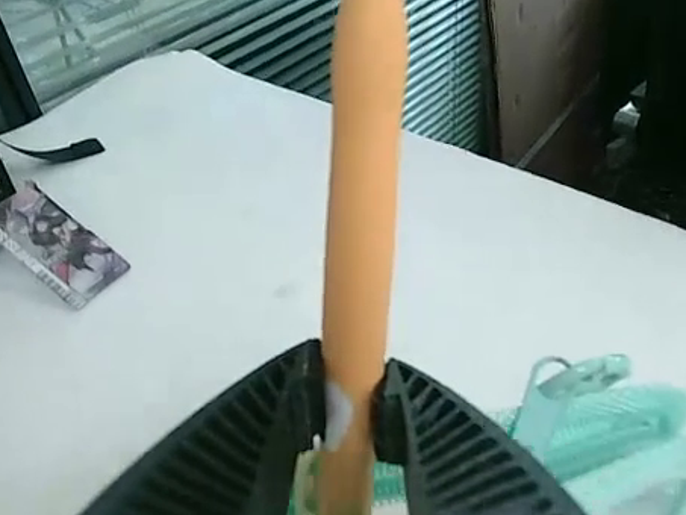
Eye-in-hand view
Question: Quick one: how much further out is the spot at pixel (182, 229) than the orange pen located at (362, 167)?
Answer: 14.5 inches

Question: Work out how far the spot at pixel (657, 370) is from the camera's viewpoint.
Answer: 14.3 inches

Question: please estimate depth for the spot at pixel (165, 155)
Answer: 22.1 inches

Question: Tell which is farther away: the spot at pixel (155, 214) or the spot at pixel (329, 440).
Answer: The spot at pixel (155, 214)

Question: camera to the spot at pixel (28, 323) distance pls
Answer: 17.3 inches

